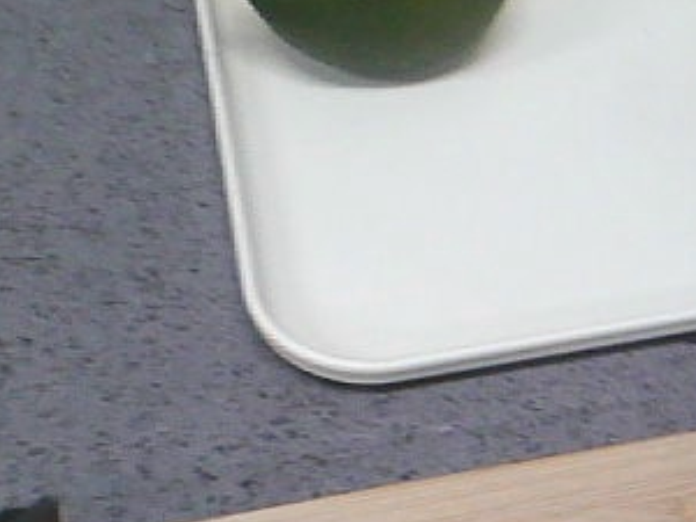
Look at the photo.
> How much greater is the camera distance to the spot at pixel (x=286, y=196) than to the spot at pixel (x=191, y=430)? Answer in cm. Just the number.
5.6
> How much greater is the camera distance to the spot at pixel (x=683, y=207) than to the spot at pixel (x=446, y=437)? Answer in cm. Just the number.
5.5
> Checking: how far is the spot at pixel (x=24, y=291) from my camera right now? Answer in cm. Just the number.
31.9
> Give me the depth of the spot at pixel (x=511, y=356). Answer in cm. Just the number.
28.8
